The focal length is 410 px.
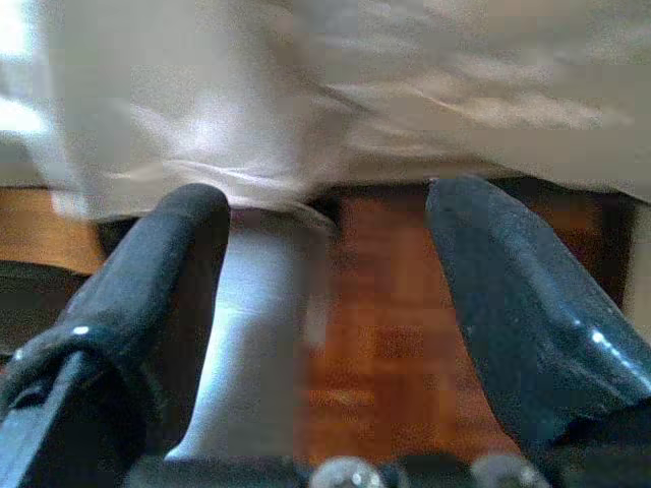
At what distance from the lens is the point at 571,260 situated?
0.061 metres

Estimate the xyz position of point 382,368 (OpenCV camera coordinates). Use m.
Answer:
(0.119, 0.264, 0.832)

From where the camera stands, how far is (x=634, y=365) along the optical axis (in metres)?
0.051

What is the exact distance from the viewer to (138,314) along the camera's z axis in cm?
5.5

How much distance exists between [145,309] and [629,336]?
6.5cm

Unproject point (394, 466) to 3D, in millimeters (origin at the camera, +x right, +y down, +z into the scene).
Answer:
(9, 30, 53)

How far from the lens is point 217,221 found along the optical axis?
0.082 metres

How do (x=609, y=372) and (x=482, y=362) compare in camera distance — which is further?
(x=482, y=362)

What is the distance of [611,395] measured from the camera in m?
0.051

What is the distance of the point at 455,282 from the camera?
0.083m

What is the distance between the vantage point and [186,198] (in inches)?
3.04

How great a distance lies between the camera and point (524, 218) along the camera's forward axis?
6.8 cm

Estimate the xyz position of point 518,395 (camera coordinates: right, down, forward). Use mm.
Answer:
(30, 24, 63)

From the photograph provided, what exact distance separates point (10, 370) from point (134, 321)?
0.020m

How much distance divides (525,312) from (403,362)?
0.818 metres

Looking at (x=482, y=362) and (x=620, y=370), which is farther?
(x=482, y=362)

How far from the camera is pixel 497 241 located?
66 millimetres

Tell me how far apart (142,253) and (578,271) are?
0.213 feet
